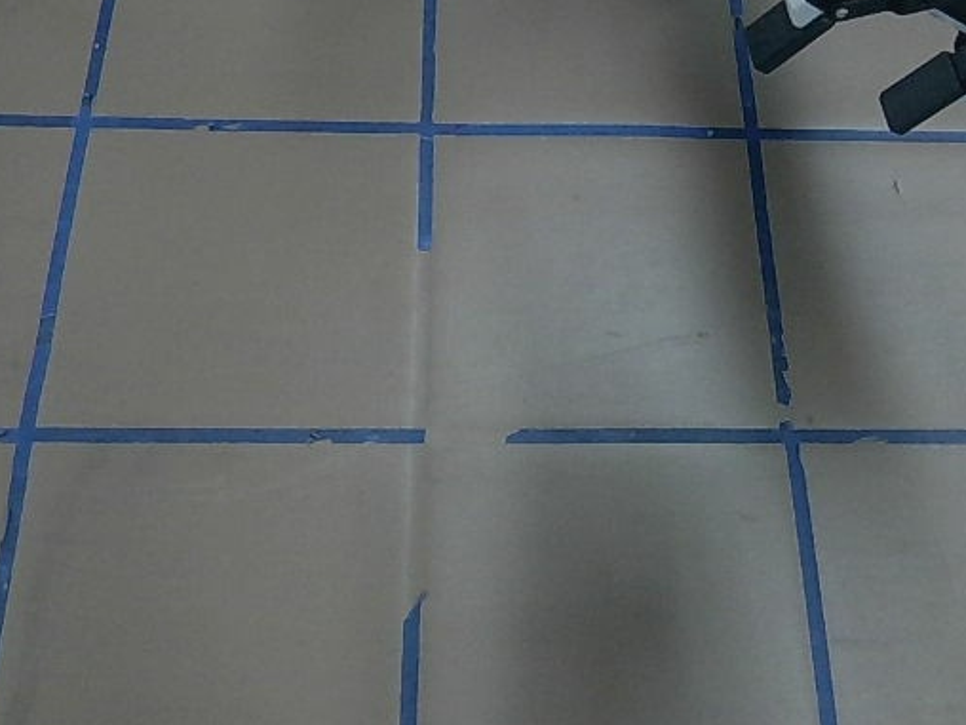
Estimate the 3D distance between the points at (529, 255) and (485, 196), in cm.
5.7
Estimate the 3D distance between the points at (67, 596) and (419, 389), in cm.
24.7
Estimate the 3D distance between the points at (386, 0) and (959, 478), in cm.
54.3
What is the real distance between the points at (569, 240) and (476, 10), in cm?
21.4
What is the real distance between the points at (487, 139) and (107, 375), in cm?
31.0
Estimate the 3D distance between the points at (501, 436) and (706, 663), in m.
0.19
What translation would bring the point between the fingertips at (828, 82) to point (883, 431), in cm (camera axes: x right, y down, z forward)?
10.4, 19.3, 29.9
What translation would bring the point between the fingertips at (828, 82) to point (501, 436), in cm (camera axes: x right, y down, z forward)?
-14.6, 19.5, 28.6
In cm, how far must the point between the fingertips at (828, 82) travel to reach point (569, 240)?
38.1
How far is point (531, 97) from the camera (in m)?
0.99
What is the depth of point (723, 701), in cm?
77.7
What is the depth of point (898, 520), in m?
0.84
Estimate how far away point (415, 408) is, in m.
0.86
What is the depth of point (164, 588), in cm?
79.8
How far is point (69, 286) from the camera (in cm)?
89.6
